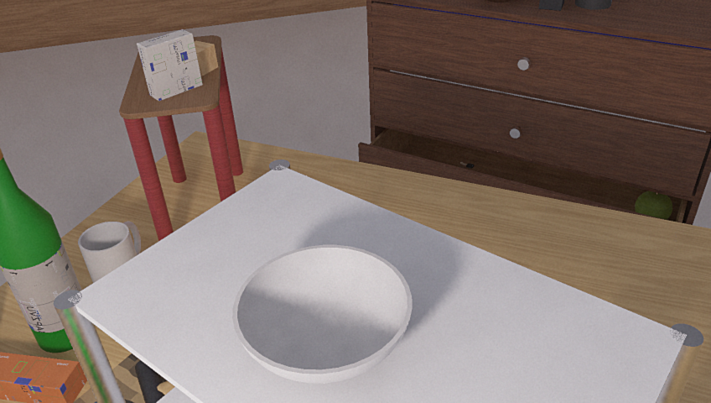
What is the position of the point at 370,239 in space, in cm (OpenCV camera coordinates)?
(1.2, 3.1, 49.8)

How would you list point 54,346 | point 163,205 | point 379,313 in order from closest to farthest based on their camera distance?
point 379,313, point 54,346, point 163,205

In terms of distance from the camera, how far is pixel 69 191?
2412 millimetres

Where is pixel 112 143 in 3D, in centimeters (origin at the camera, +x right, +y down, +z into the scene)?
(-105.8, -25.4, 271.2)

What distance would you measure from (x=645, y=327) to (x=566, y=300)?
0.170ft

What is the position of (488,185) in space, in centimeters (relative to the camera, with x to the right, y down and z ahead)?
(31.5, -3.9, 147.7)

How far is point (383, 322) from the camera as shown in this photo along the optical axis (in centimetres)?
41.1

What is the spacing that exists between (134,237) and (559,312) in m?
0.72

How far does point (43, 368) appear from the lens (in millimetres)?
772

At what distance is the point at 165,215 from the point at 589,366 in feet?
2.37

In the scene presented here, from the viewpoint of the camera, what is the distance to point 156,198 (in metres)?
0.93

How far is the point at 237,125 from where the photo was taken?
279.6cm

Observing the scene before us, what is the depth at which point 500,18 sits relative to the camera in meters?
1.35

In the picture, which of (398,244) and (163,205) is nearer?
(398,244)

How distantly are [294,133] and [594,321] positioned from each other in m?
2.37

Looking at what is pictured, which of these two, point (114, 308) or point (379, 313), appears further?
point (114, 308)

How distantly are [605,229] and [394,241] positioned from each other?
635 mm

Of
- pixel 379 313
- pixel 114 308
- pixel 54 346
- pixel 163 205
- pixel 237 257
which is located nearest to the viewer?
pixel 379 313

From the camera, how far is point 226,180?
93.3 cm

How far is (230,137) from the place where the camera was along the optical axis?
113.7 centimetres

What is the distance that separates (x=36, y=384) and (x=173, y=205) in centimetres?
42.5

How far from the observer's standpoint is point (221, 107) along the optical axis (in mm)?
1101

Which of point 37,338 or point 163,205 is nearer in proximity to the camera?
point 37,338
